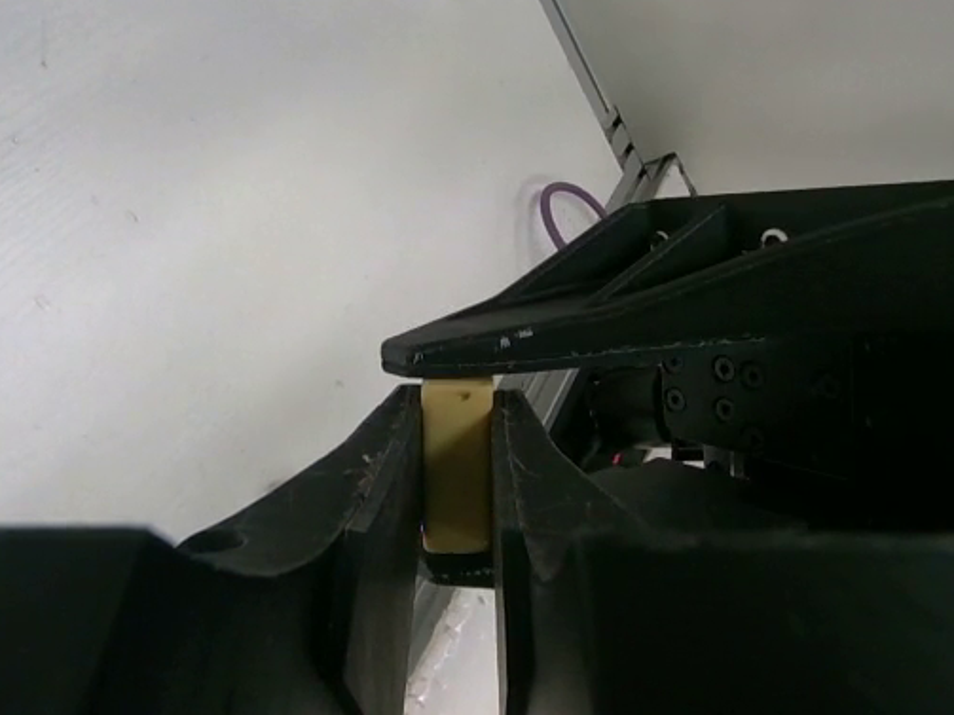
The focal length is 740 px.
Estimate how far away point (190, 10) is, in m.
0.350
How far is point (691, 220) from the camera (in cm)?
16.3
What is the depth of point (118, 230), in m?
0.309
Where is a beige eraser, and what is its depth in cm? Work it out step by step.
Pixel: (456, 404)
Endpoints: (458, 380), (458, 552)
Span in pixels = 552 − 380 = 172 px
True span ≈ 3.2 cm
Distance = focal length × true span ÷ span in pixels = 740 × 3.2 ÷ 172 = 13.8 cm
